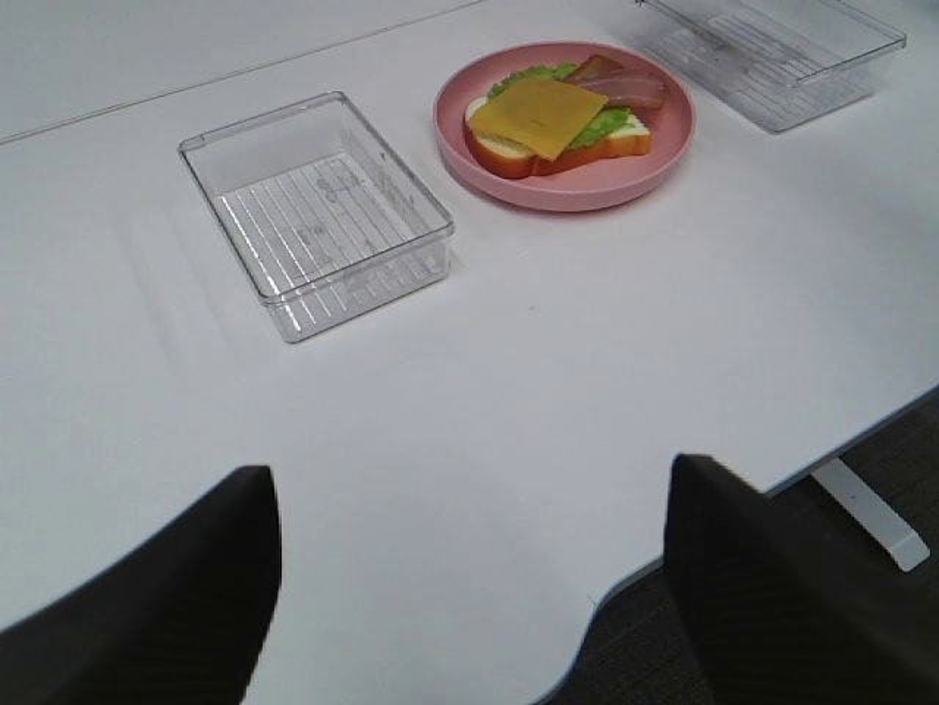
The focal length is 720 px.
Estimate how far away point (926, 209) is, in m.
0.539
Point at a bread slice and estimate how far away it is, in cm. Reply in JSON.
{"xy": [509, 160], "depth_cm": 55.9}
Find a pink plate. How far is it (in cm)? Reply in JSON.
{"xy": [608, 182], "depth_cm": 56.3}
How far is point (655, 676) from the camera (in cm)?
101.5
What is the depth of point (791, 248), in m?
0.516
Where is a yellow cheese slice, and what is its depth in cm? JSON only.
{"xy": [539, 113], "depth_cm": 57.8}
